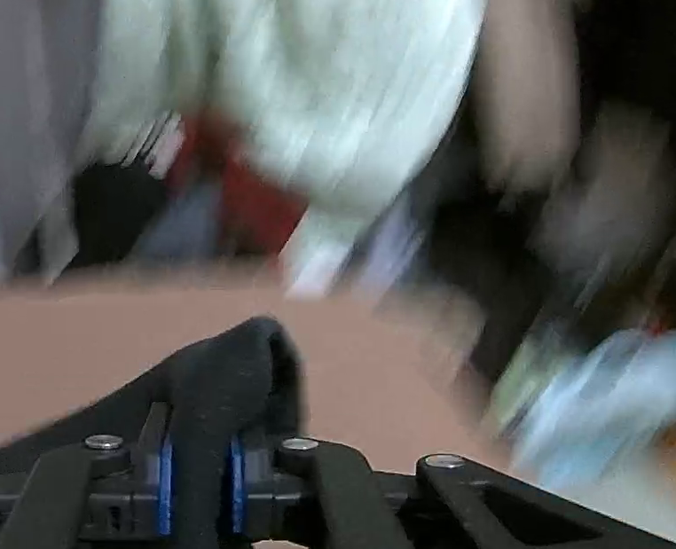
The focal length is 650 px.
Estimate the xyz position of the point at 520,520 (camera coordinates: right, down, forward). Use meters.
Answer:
(0.026, 0.033, 0.083)

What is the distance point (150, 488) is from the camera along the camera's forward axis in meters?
0.090

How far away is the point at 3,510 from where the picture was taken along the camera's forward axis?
0.076 meters

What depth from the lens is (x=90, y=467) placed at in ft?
0.280

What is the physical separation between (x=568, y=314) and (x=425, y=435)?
0.829 m

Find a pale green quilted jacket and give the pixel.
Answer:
[300,7]

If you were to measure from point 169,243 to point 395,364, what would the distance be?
1.653ft

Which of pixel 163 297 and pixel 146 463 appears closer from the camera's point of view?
pixel 146 463

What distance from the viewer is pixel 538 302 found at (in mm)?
1112

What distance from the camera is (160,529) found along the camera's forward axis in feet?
0.292

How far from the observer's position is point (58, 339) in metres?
0.458

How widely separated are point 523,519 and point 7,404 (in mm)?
377

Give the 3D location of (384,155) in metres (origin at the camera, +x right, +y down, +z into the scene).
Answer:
(0.068, -0.164, 0.902)

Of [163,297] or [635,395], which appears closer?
[163,297]

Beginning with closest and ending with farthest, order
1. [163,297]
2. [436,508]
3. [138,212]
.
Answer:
[436,508], [163,297], [138,212]

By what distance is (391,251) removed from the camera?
1.072m

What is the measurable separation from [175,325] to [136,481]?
0.412 m

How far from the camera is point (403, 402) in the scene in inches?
16.74
